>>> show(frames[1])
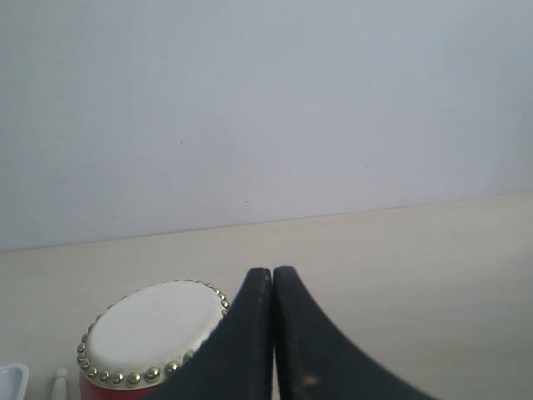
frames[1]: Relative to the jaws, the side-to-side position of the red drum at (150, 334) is 0.084 metres left.
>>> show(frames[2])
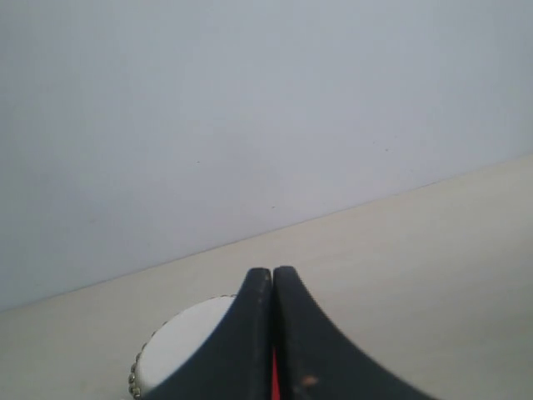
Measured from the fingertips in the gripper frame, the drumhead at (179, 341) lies 0.068 metres left, 0.159 metres down and 0.166 metres forward.
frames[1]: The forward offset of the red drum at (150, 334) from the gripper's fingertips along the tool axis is 0.148 metres.
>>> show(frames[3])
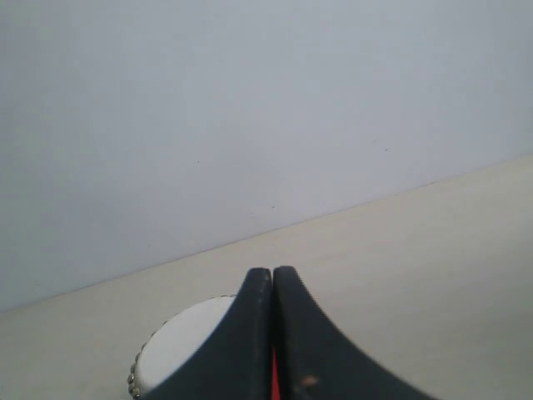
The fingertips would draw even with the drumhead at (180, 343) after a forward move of 0.163 metres.
